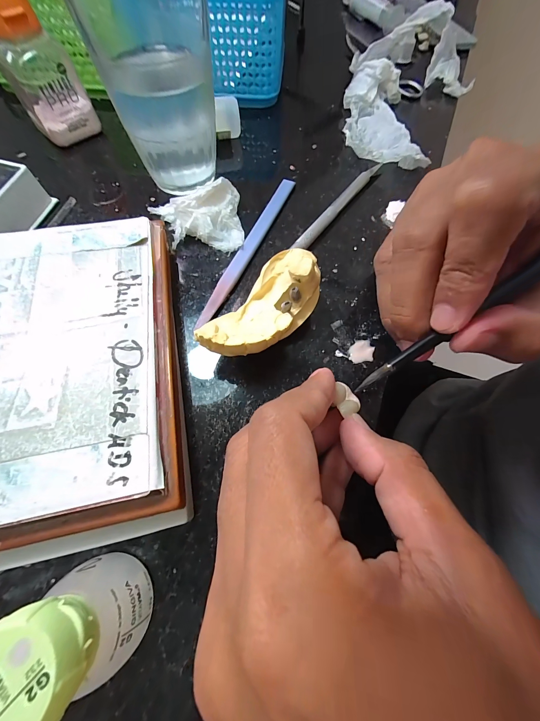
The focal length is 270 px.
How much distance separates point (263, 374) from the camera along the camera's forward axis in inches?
5.38

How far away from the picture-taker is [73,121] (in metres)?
0.204

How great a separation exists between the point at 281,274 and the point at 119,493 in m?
0.114

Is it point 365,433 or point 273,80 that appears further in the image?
point 273,80

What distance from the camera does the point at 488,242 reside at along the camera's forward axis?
84 millimetres

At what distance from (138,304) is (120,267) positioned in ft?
0.089

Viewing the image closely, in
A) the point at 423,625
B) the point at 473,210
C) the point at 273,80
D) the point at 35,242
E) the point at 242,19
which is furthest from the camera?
the point at 273,80

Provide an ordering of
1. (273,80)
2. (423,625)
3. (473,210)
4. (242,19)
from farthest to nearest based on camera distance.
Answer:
(273,80)
(242,19)
(473,210)
(423,625)

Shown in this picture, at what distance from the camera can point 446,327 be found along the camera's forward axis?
0.334 ft

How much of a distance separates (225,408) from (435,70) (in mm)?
366

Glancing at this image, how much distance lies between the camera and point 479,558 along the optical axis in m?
0.069

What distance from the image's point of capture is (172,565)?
10.3 centimetres

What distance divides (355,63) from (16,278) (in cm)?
33.1

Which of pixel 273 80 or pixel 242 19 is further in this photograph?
pixel 273 80

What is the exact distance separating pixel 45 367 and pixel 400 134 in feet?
0.911

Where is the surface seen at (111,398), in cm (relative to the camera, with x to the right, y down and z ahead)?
(-6.2, 1.5, 10.5)

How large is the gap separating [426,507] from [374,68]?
33.0 centimetres

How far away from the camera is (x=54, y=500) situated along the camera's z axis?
89 mm

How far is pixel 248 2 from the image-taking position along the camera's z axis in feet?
0.618

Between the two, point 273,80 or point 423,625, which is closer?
point 423,625

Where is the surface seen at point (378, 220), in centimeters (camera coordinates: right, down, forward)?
(7.5, -9.6, 18.4)

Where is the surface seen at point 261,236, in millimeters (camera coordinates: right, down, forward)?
(-6, -80, 173)

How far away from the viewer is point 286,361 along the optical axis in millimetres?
140
